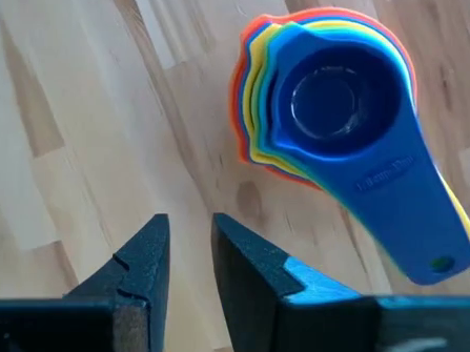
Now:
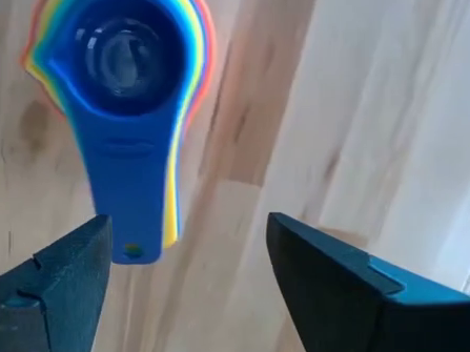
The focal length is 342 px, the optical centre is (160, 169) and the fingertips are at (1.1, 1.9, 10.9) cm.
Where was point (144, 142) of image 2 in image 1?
[399, 159]
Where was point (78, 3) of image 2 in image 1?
[276, 83]
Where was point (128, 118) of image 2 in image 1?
[371, 147]
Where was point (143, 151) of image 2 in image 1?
[403, 167]
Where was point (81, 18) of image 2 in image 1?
[281, 93]
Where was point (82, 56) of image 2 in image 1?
[293, 123]
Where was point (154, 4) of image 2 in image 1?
[340, 46]
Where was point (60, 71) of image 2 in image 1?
[288, 145]
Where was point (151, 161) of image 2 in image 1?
[416, 172]
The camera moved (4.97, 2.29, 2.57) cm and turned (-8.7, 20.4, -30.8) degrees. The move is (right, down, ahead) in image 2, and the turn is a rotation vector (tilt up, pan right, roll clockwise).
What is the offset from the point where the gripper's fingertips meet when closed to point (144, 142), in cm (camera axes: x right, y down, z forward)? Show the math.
Same point in image 1: (399, 159)
Lens distortion: small
Corrected for the turn = (399, 159) rotated by (8.7, -20.4, 30.8) degrees = (242, 190)
Disparity in x = 242 − 144 = 98 px
Pixels from centre = 242 − 160 = 82 px
Depth = (focal length × move right − pixels from centre × move ahead) / disparity = (342 × 4.97 − 82 × 2.57) / 98 = (1699.74 − 210.74) / 98 = 1489 / 98 = 15.2 cm
Right of the camera = (x − centre x) × depth / focal length = (144 − 160) × 15.2 / 342 = -0.7 cm
Down from the camera = (y − centre y) × depth / focal length = (142 − 169) × 15.2 / 342 = -1.2 cm
From the fingertips = (right, down, depth) − fingertips = (-0.7, -1.2, 15.2) − (1.1, 1.9, 10.9) = (-1.8, -3.1, 4.3) cm
Would the fingertips close on that exact spot? no
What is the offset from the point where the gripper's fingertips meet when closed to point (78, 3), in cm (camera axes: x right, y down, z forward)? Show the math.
Same point in image 1: (276, 83)
Lens distortion: small
Corrected for the turn = (276, 83) rotated by (8.7, -20.4, 30.8) degrees = (197, 75)
Disparity in x = 197 − 78 = 119 px
Pixels from centre = 197 − 160 = 37 px
Depth = (focal length × move right − pixels from centre × move ahead) / disparity = (342 × 4.97 − 37 × 2.57) / 119 = (1699.74 − 95.09) / 119 = 1604.65 / 119 = 13.5 cm
Right of the camera = (x − centre x) × depth / focal length = (78 − 160) × 13.5 / 342 = -3.2 cm
Down from the camera = (y − centre y) × depth / focal length = (3 − 169) × 13.5 / 342 = -6.6 cm
From the fingertips = (right, down, depth) − fingertips = (-3.2, -6.6, 13.5) − (1.1, 1.9, 10.9) = (-4.3, -8.5, 2.6) cm
Would the fingertips close on that exact spot? no
